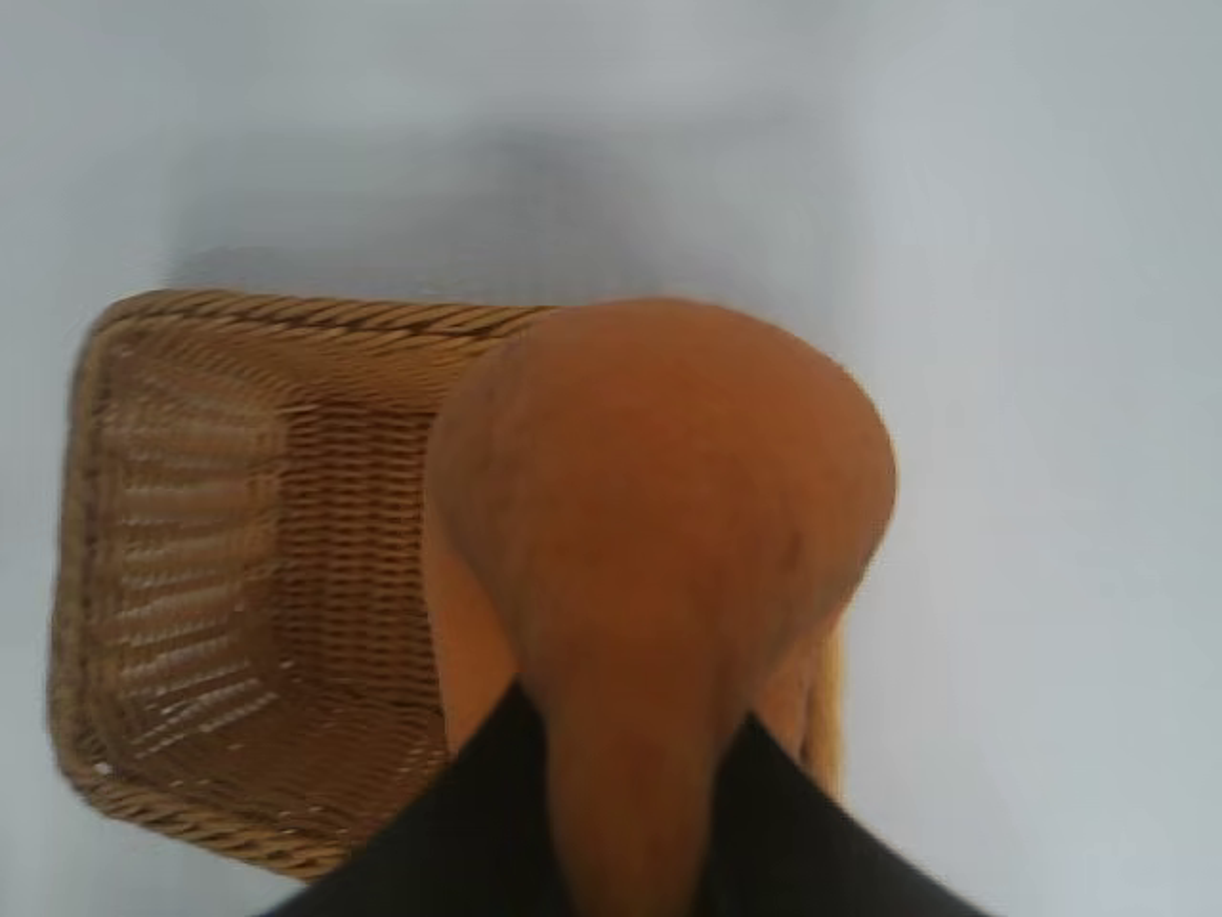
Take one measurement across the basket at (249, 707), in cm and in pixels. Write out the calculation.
Physical size ≈ 19.0 cm
Opposite edges: (198, 845), (321, 299)
Size in pixels = √((321 − 198)² + (845 − 299)²) = 560 px
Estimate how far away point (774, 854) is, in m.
0.072
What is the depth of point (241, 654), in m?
0.416
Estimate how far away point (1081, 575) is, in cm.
31.9
